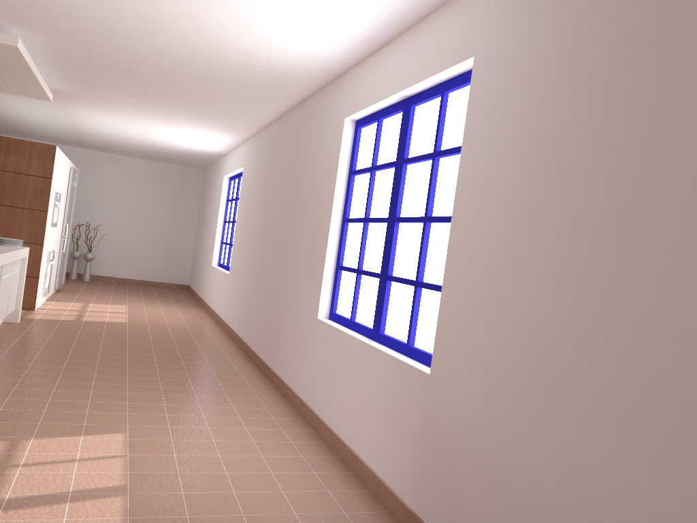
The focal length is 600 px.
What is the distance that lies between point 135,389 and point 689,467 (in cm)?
382

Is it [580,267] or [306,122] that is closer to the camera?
[580,267]

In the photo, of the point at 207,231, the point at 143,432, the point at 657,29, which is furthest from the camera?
the point at 207,231

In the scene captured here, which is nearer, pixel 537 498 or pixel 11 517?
pixel 537 498

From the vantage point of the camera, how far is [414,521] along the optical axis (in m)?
2.65

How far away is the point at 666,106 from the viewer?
1.67 meters

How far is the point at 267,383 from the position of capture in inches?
203

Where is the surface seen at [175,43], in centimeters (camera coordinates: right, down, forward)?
(-122, -154, 425)

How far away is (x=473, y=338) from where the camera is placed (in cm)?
241

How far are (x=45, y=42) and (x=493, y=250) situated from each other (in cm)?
409

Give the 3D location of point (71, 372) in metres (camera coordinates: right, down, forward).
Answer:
(-2.14, 0.85, 4.65)

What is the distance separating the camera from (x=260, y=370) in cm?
566

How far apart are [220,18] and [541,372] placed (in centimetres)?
283

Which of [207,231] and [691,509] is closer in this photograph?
[691,509]

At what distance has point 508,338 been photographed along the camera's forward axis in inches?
86.8

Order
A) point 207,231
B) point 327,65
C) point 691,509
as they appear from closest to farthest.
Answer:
point 691,509 → point 327,65 → point 207,231

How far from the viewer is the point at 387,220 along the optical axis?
357 cm

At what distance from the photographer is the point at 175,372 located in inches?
201

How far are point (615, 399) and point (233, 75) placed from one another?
160 inches

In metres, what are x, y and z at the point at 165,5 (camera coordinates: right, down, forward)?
(-1.08, -1.51, 3.56)

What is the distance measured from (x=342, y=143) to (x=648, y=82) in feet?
8.92

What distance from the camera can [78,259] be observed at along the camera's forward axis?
11.5m

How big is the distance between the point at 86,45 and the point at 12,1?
779 millimetres
